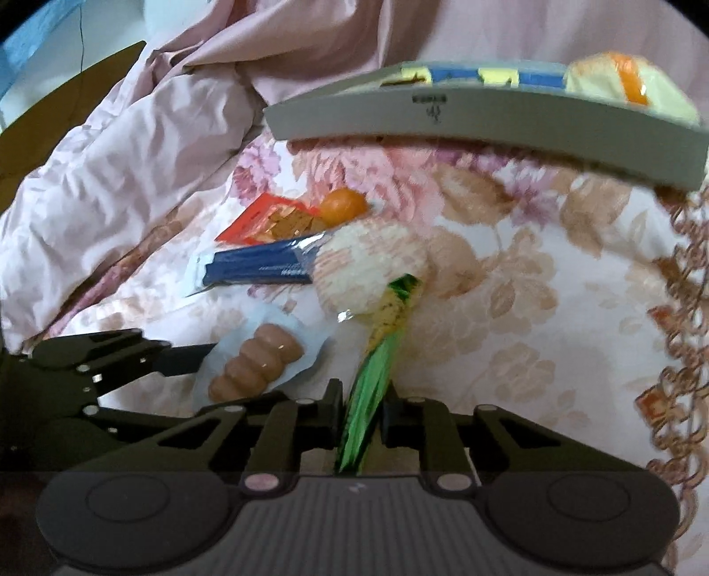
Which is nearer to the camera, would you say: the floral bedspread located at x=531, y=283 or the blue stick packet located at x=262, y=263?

The floral bedspread.

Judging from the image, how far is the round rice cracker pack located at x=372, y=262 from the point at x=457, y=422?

13.0 centimeters.

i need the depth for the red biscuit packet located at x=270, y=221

31.3 centimeters.

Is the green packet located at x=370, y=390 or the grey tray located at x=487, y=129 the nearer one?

The green packet.

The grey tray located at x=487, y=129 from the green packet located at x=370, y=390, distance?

16.0 centimeters.

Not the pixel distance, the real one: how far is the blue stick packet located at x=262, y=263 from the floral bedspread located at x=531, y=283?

19.5 centimeters.

